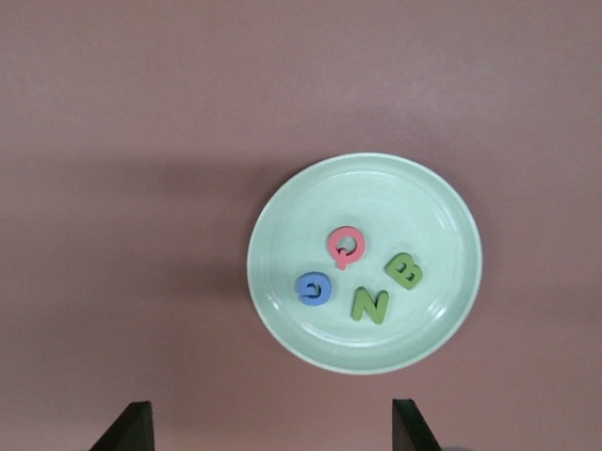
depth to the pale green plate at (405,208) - 35.3 cm
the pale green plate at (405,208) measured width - 19.6 cm
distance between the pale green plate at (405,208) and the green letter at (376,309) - 9.4 cm
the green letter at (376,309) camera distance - 37.5 cm
